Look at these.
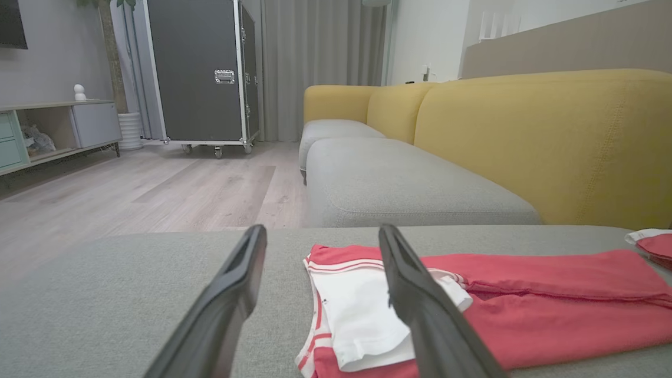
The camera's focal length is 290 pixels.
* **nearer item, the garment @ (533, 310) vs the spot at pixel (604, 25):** garment @ (533, 310)
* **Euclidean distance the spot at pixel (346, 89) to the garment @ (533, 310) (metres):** 2.72
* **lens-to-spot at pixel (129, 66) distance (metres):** 3.09
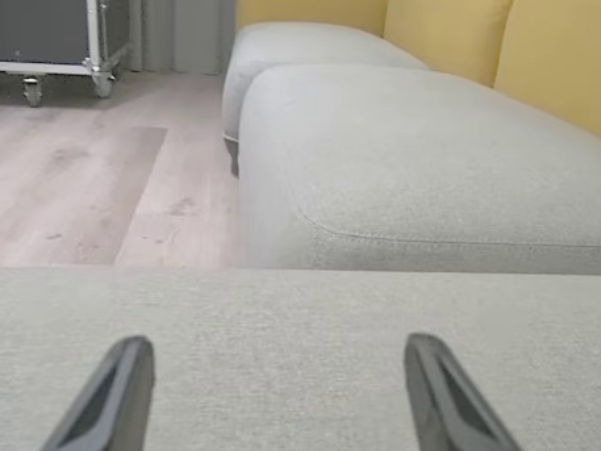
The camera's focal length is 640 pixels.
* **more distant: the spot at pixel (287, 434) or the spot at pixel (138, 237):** spot at pixel (138, 237)
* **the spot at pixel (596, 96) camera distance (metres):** 1.18
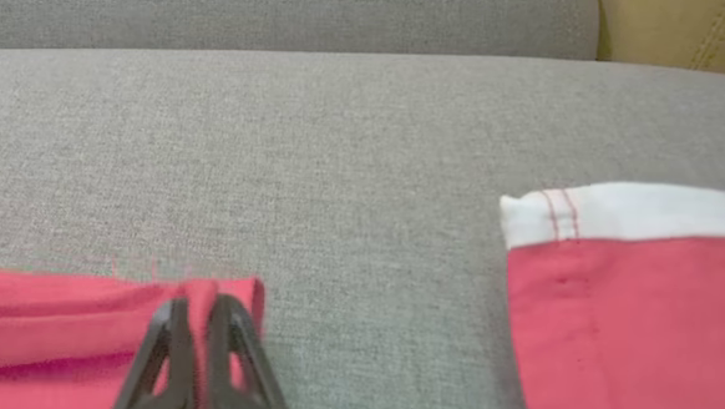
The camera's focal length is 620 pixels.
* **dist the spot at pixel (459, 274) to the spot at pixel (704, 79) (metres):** 0.20
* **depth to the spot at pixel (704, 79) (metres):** 0.33
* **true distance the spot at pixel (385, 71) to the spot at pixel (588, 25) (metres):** 0.22
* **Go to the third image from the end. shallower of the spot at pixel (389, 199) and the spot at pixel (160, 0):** spot at pixel (389, 199)
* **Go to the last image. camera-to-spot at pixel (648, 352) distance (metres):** 0.15
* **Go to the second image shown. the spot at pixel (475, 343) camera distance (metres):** 0.33
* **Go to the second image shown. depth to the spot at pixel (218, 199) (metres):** 1.67
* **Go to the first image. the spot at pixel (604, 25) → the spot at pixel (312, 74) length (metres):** 2.92
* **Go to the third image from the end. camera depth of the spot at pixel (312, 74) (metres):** 3.51
